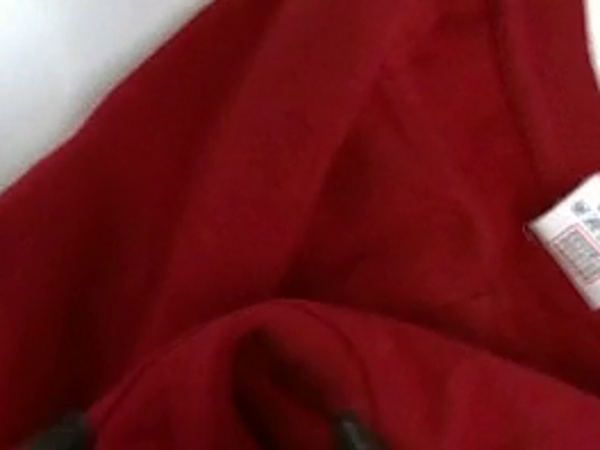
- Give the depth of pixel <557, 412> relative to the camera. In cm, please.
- 16.9 centimeters or so.
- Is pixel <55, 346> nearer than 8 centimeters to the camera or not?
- no
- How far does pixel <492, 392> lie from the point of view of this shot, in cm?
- It's roughly 16.8 centimeters from the lens.
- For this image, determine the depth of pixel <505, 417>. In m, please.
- Roughly 0.168 meters.
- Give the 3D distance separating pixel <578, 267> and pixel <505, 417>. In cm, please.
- I get 5.2 centimeters.
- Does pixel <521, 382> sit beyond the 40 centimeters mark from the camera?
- no
